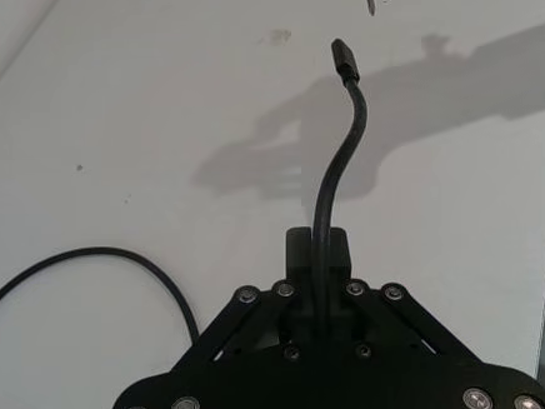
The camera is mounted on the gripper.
Which is the more distant of the point at column 89, row 28 and the point at column 416, row 140?
the point at column 89, row 28
Please report the distance between the lens and the point at column 223, row 330. Give it in cm.
~13.6 cm
which is deeper the point at column 533, row 194 or the point at column 246, row 103
the point at column 246, row 103
What distance separates the point at column 533, row 194 from the point at column 341, row 270? Give it in cm.
~19.6 cm
Depth reading at the point at column 124, row 68? Give it in cm.
~46.3 cm
What depth does the camera see the point at column 341, row 270 at? Give it in cm.
~15.1 cm
How far off is the point at column 223, row 330 from the point at column 416, row 140? Give it in cm.
~24.1 cm
